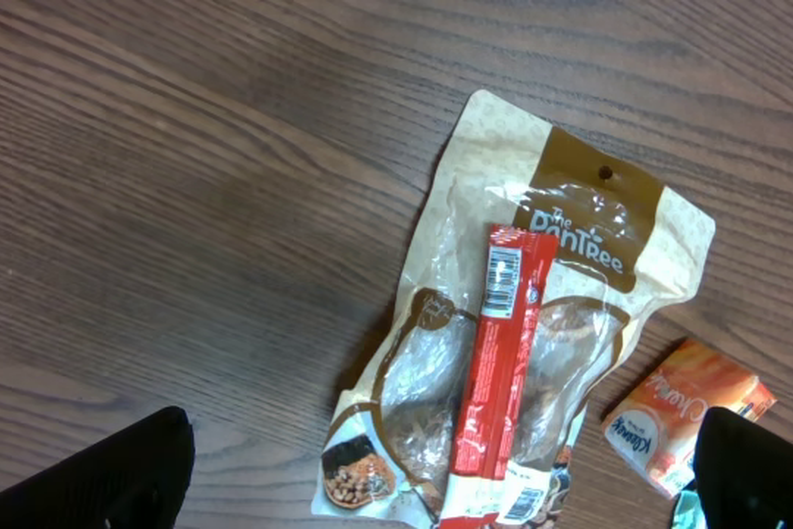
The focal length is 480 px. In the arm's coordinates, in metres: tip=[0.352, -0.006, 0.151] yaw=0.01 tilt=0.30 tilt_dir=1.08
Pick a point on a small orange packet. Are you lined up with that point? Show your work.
Small orange packet: at (696, 381)
Spot straight below the gripper: (390, 271)
Gap right in the image ≈ 0.158 m
Gap up in the image ≈ -0.056 m
Image right, in the arm's axes = (cos(yaw), sin(yaw)) = (cos(0.01), sin(0.01)) = (1.000, 0.010)
Image up, in the arm's axes = (-sin(yaw), cos(yaw)) = (-0.010, 1.000)
Move = gap right * image right + gap up * image up = 0.158 * (1.000, 0.010) + (-0.056) * (-0.010, 1.000) = (0.159, -0.054) m
Target = tip + move = (0.352, -0.006) + (0.159, -0.054) = (0.511, -0.060) m
Distance to move = sqrt(0.159^2 + (-0.054)^2) = 0.168 m
Lined up (within 0.02 m)? 0.168 >= 0.02, so no
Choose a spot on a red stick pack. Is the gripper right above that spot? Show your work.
Red stick pack: at (520, 256)
Spot straight below the gripper: (390, 271)
Gap right in the image ≈ 0.058 m
Gap up in the image ≈ 0.013 m
Image right, in the arm's axes = (cos(yaw), sin(yaw)) = (cos(0.01), sin(0.01)) = (1.000, 0.010)
Image up, in the arm's axes = (-sin(yaw), cos(yaw)) = (-0.010, 1.000)
Move = gap right * image right + gap up * image up = 0.058 * (1.000, 0.010) + 0.013 * (-0.010, 1.000) = (0.058, 0.014) m
Target = tip + move = (0.352, -0.006) + (0.058, 0.014) = (0.410, 0.008) m
Distance to move = sqrt(0.058^2 + 0.014^2) = 0.060 m
Lined up (within 0.02 m)? 0.060 >= 0.02, so no
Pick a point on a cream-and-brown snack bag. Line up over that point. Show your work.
Cream-and-brown snack bag: at (524, 177)
Spot straight below the gripper: (390, 271)
Gap right in the image ≈ 0.064 m
Gap up in the image ≈ 0.049 m
Image right, in the arm's axes = (cos(yaw), sin(yaw)) = (cos(0.01), sin(0.01)) = (1.000, 0.010)
Image up, in the arm's axes = (-sin(yaw), cos(yaw)) = (-0.010, 1.000)
Move = gap right * image right + gap up * image up = 0.064 * (1.000, 0.010) + 0.049 * (-0.010, 1.000) = (0.064, 0.050) m
Target = tip + move = (0.352, -0.006) + (0.064, 0.050) = (0.416, 0.044) m
Distance to move = sqrt(0.064^2 + 0.050^2) = 0.081 m
Lined up before moving (within 0.02 m)? 0.081 >= 0.02, so no
